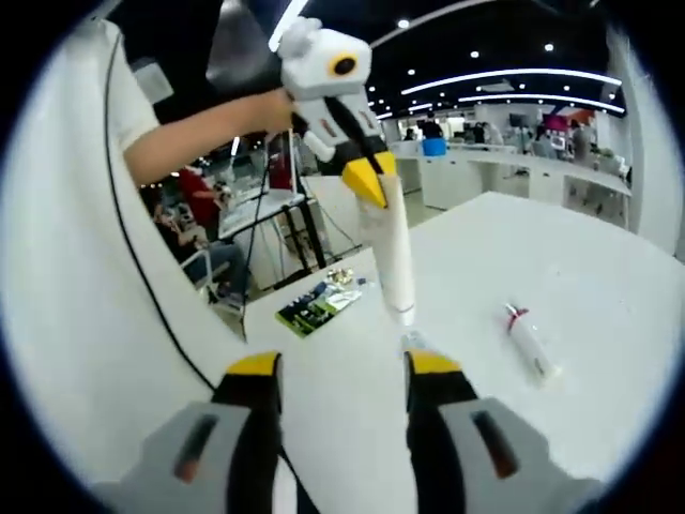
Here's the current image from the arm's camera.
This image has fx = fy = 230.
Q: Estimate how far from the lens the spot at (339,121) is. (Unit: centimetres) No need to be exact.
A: Around 20 centimeters.
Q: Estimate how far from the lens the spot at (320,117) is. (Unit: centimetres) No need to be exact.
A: Around 18 centimeters.
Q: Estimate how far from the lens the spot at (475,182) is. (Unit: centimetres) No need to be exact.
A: Around 231 centimeters.
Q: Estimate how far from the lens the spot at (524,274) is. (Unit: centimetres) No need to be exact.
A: Around 38 centimeters.
